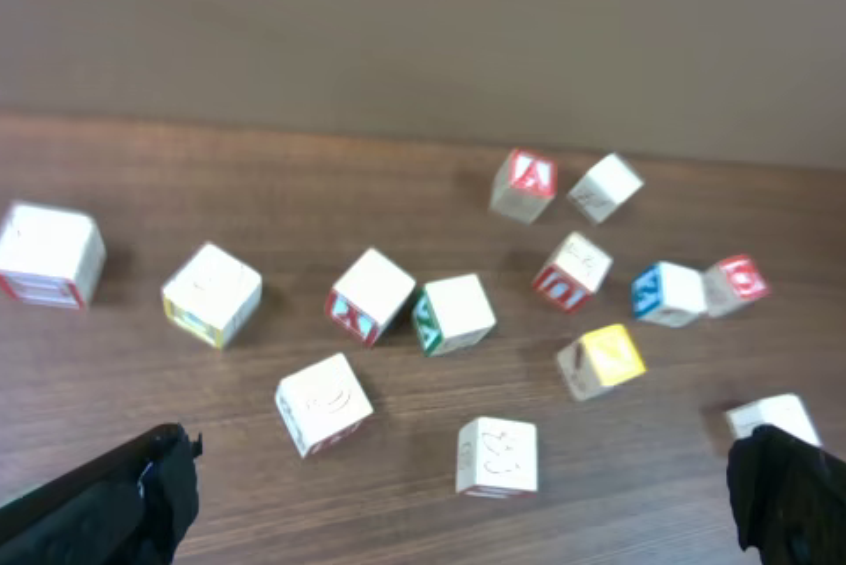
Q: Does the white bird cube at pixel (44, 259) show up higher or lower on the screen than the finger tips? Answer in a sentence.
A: In the picture, the white bird cube at pixel (44, 259) appears higher than the finger tips.
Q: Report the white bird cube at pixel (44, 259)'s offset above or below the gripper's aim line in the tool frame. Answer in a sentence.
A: It's 3.2 cm down in the gripper's frame.
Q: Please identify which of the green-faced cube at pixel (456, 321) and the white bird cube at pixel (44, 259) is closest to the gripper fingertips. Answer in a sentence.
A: Go with the green-faced cube.
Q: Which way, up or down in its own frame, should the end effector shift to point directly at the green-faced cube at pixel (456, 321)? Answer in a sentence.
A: Move the gripper down.
